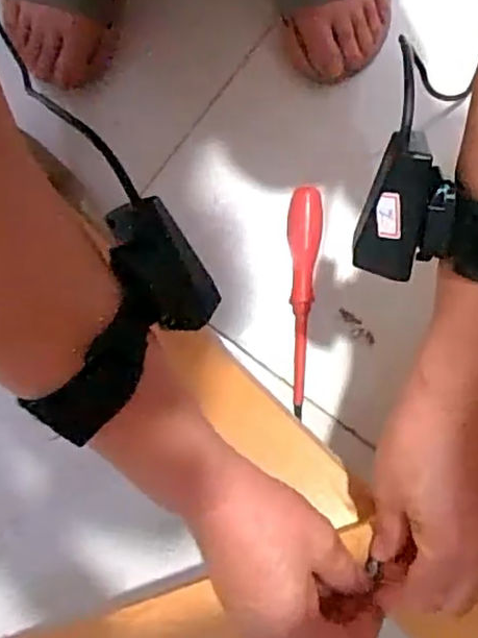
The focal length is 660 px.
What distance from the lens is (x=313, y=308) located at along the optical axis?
1.790 feet

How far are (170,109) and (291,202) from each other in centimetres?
12.9

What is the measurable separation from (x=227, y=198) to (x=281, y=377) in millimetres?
157

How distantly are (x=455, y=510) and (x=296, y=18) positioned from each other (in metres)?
0.405

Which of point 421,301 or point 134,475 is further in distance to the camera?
point 421,301

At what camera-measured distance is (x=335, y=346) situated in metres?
0.545

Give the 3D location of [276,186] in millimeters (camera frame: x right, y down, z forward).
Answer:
(33, -119, 568)

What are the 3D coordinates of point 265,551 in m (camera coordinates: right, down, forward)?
(0.013, 0.107, 0.330)

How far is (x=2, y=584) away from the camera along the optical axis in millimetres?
533

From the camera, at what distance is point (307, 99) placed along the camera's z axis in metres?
0.565

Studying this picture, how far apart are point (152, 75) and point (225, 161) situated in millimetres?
95

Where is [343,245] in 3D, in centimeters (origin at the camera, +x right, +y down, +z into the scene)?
(8.8, -6.4, 54.7)

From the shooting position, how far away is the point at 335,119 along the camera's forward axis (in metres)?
0.566

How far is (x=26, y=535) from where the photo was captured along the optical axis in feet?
1.784

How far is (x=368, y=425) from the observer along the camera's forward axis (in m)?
0.537

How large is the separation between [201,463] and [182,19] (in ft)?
1.257

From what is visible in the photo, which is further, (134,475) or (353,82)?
(353,82)

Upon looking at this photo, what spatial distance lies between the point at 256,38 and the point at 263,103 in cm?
5.8

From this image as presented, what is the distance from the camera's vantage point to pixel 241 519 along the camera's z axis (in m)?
0.332

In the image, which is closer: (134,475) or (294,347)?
(134,475)

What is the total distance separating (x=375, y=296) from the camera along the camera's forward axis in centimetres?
54.3
